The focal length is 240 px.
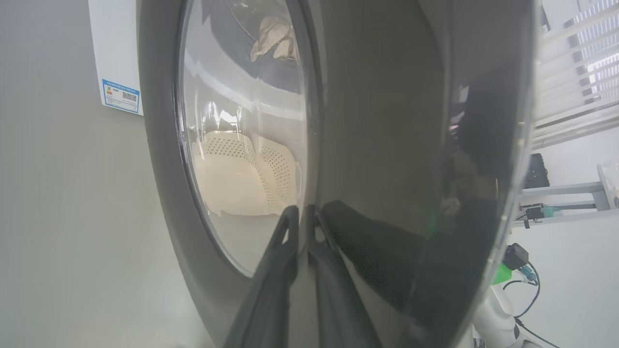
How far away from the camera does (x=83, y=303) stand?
0.45m

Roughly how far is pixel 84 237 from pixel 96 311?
15.7cm

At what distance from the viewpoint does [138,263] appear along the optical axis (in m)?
0.53

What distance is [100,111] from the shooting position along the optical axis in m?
0.43

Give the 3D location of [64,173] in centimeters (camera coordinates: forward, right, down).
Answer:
(49.2, -54.5, -2.8)

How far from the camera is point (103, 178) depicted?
1.761 ft

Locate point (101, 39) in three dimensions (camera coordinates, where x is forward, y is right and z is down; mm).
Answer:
(312, -296, -207)

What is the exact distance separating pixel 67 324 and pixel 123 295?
99mm

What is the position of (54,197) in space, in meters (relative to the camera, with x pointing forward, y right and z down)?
(0.472, -0.548, 0.024)

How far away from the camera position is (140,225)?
55.6 centimetres

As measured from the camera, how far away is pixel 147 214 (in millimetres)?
572

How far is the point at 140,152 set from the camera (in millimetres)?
584

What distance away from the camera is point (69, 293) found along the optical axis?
43.7cm

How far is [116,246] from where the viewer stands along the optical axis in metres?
0.51

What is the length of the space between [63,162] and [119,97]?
250 mm
